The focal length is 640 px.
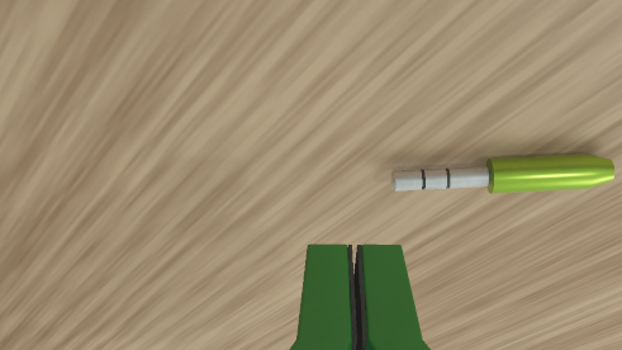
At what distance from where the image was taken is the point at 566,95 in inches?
7.01

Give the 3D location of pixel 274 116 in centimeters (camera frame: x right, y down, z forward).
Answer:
(-1.1, -1.7, 18.2)

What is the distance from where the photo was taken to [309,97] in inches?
6.95

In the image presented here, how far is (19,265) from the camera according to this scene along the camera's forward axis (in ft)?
0.80

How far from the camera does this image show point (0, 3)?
151 mm

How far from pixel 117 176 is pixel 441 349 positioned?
18.5cm

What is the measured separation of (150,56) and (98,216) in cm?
7.8

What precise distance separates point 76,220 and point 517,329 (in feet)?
0.65

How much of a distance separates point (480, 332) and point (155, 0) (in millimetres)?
218

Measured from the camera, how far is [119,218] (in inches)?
8.67

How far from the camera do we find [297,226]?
0.740 ft

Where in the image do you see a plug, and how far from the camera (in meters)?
[513, 174], 0.191 meters

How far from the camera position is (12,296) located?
0.859 ft

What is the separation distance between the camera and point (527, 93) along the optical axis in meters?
0.18

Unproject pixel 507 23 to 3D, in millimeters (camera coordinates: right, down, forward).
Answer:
(48, -37, 158)
